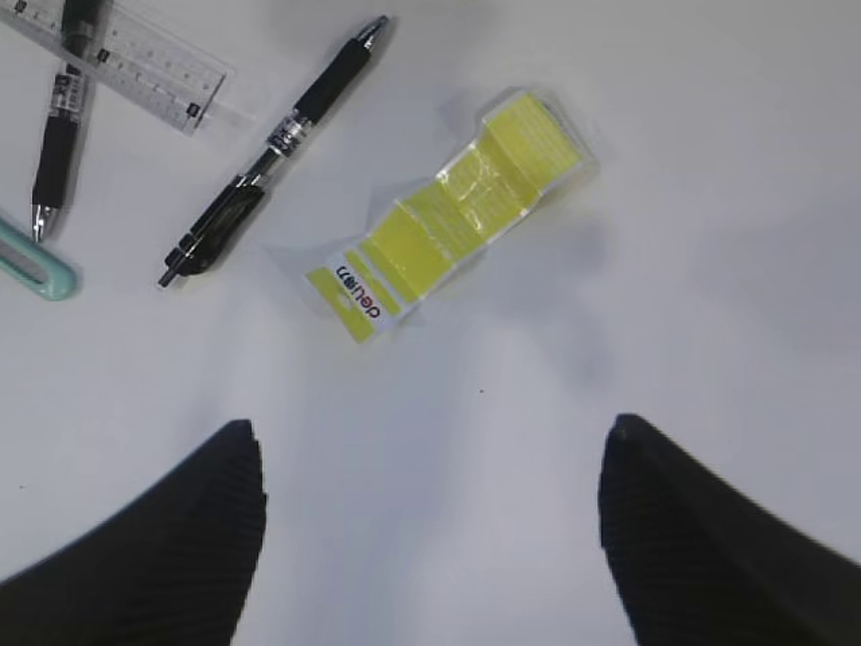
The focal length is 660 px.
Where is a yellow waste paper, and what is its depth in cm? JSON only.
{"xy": [525, 154], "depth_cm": 25.6}
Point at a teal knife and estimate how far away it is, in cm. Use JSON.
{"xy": [24, 261], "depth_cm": 28.8}
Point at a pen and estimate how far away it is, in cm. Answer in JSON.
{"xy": [210, 236], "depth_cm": 27.9}
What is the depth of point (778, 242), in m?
0.272
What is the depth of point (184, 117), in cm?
26.9
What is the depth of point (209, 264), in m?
0.283
